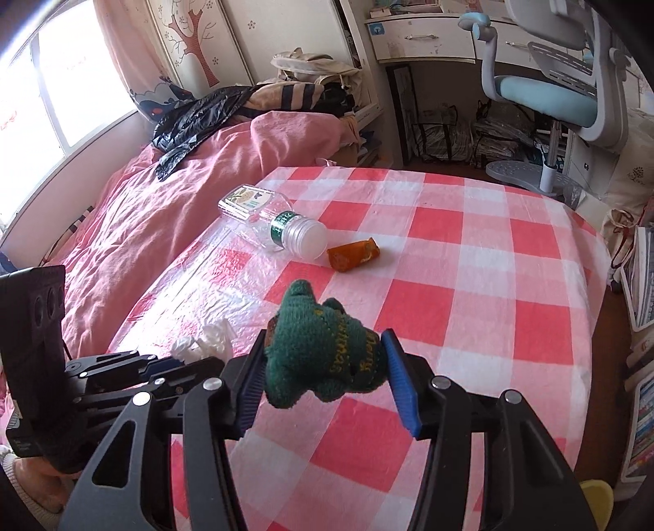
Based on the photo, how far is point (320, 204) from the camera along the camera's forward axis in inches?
12.86

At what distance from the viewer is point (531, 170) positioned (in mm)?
637

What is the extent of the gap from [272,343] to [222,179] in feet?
1.371

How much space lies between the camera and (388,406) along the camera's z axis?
0.481 feet

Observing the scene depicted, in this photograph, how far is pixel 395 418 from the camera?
0.458ft

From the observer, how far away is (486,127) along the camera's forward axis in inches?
35.73

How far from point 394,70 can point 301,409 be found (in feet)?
4.242

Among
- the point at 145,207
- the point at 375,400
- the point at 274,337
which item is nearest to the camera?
the point at 274,337

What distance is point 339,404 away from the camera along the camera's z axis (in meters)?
0.157

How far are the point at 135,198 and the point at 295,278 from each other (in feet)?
1.862

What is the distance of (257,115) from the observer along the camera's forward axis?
612 mm

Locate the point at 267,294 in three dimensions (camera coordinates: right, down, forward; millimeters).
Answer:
(-59, 20, 245)

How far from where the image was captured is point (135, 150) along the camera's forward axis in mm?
994

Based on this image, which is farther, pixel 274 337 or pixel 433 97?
pixel 433 97

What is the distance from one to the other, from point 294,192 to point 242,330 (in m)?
0.229

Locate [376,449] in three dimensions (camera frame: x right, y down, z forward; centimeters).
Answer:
(3.1, 11.0, 12.8)

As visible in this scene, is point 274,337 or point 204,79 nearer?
point 274,337

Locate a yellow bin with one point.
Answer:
(595,496)
